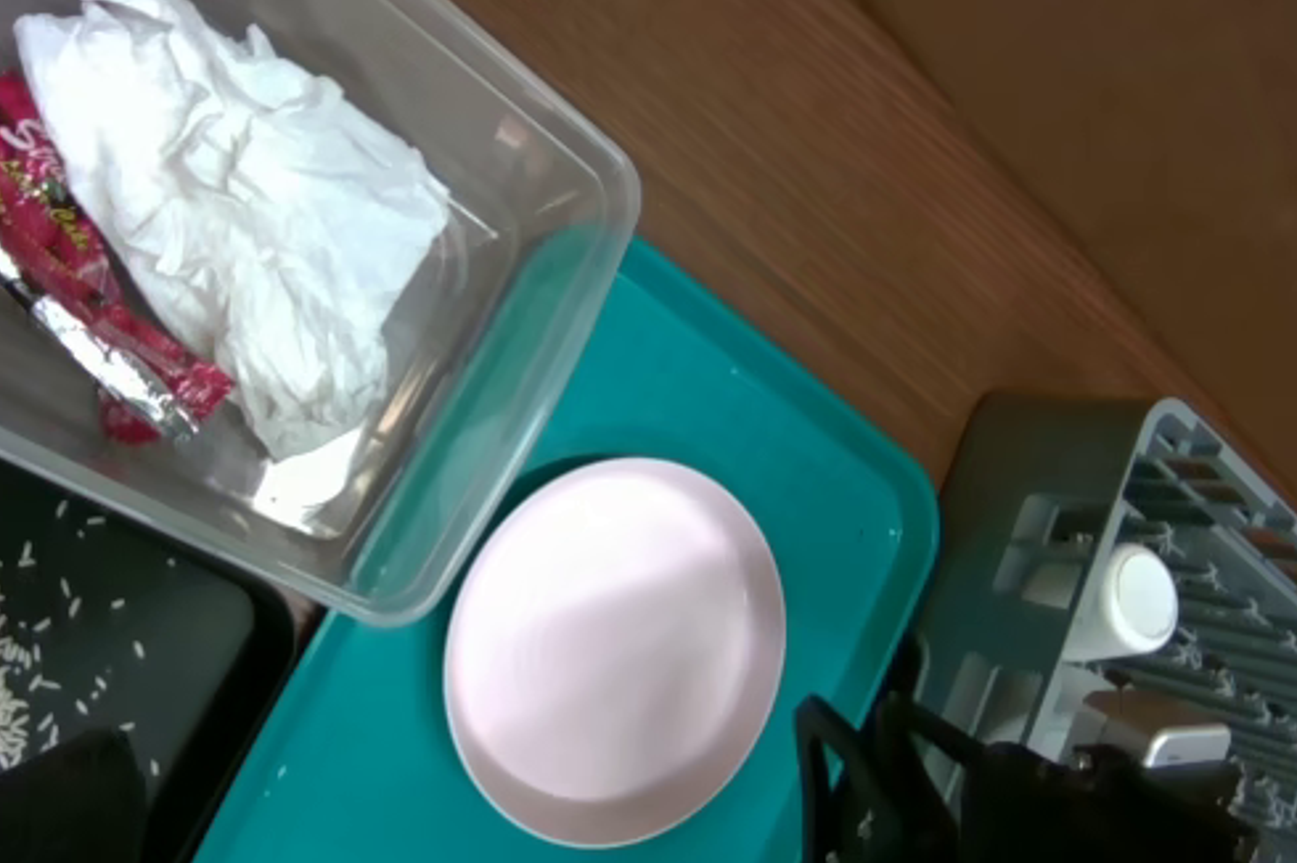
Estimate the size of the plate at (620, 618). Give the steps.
Physical size ≈ 19.2 cm
Edges: (615, 461), (615, 845)
Apparent size = 845 − 461 = 384 px
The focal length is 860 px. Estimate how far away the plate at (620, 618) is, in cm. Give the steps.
Distance from the camera = focal length × physical size / apparent size = 860 × 19.2 / 384 = 43.0 cm
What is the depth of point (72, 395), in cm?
31.6
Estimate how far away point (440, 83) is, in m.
0.308
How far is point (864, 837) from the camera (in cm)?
29.1
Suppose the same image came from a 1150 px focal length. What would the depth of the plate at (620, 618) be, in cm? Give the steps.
Distance from the camera = focal length × physical size / apparent size = 1150 × 19.2 / 384 = 57.5 cm
